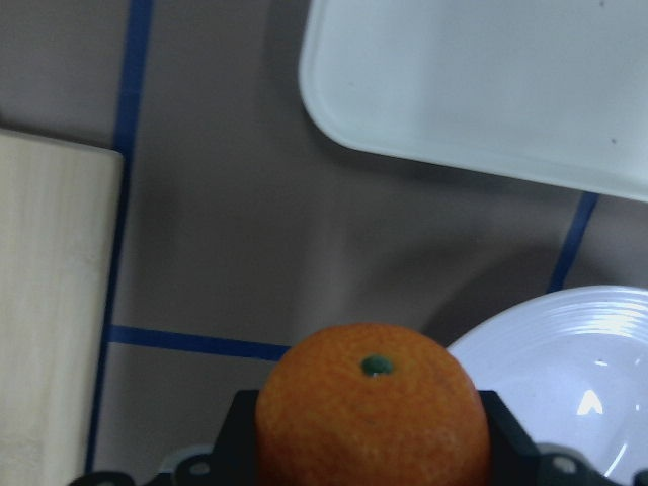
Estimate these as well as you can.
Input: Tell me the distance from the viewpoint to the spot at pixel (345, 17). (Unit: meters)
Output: Depth: 0.209 meters.
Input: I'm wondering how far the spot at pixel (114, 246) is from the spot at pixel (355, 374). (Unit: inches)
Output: Around 6.1 inches.
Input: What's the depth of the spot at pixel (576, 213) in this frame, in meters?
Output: Somewhere near 0.252 meters.
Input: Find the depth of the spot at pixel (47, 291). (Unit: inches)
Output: Roughly 8.6 inches.
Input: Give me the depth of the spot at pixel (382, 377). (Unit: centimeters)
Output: I'd say 12.0 centimeters.
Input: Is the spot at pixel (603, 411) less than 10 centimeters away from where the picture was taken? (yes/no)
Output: No.
